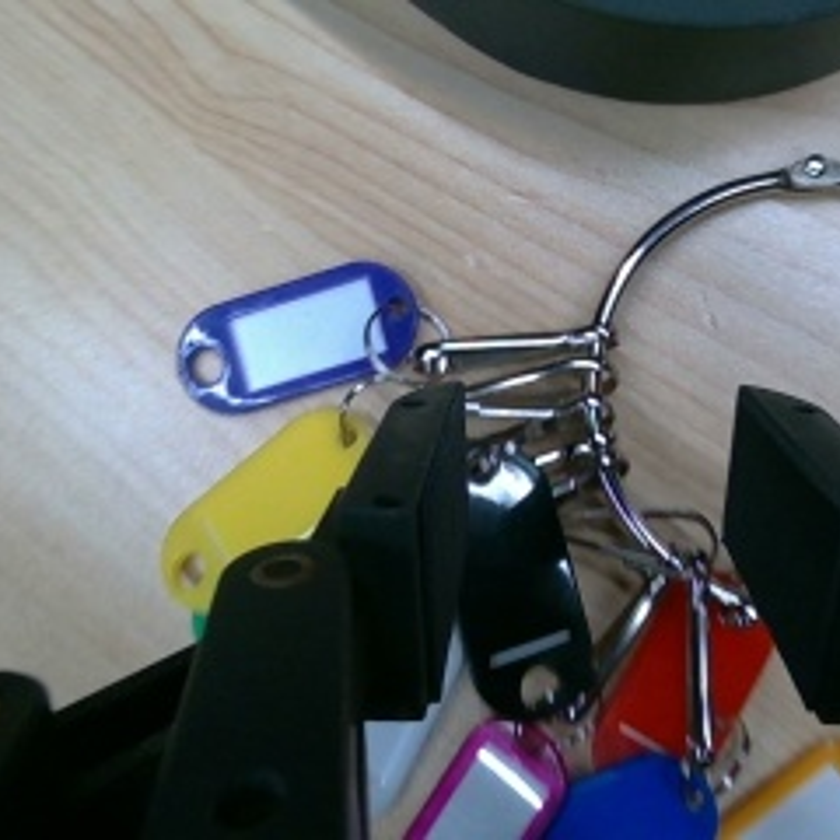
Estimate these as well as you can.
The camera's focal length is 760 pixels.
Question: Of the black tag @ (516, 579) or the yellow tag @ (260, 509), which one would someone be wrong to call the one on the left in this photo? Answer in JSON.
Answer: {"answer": "the black tag"}

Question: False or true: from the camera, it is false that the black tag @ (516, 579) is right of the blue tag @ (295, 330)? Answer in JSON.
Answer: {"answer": "false"}

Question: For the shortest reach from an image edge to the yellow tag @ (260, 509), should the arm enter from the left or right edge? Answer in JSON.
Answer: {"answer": "left"}

